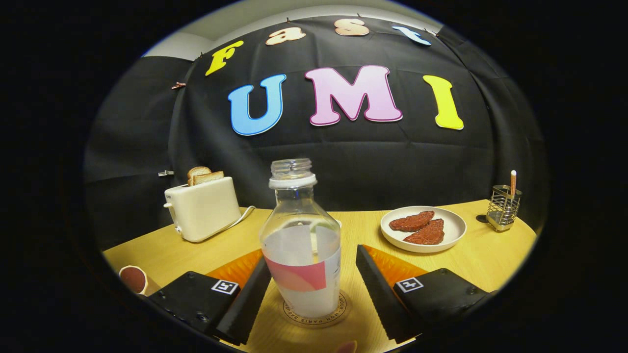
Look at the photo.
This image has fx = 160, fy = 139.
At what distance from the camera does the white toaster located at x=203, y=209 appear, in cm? 33.5 centimeters
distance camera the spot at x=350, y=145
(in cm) 53.7 centimeters
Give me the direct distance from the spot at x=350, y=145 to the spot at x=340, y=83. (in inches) 11.4 inches
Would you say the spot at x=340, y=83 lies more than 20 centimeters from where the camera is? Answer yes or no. yes
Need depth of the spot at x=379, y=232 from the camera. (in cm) 31.4 centimeters
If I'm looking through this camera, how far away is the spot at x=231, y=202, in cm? 43.8 centimeters
